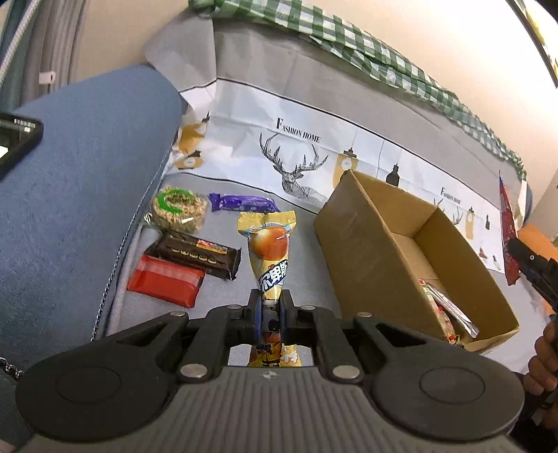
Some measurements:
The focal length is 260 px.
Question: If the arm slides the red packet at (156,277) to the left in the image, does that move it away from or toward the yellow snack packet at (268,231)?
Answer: Away from.

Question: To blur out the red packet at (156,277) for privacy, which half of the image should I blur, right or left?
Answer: Left.

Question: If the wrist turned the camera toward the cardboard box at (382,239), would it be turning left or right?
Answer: Right.

